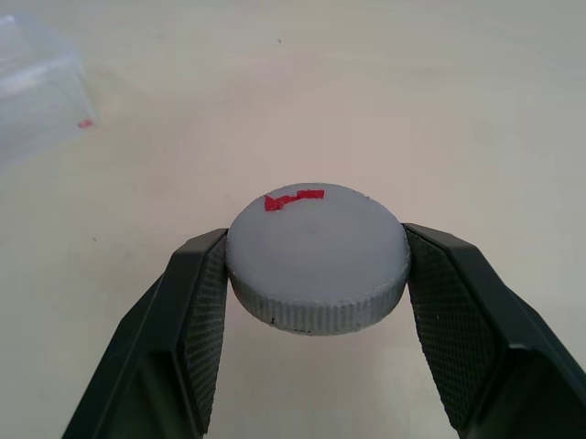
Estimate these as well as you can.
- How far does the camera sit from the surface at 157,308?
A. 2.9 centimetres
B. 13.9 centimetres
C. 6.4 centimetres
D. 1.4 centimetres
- C
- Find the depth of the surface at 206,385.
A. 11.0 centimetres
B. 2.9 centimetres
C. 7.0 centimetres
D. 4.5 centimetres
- C
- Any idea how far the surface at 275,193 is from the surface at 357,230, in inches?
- 1.1 inches
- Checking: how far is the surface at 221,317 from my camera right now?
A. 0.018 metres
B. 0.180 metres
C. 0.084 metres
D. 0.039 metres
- C
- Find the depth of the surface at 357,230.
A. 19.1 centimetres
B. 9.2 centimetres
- B
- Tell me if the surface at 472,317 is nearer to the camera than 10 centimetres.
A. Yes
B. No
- A
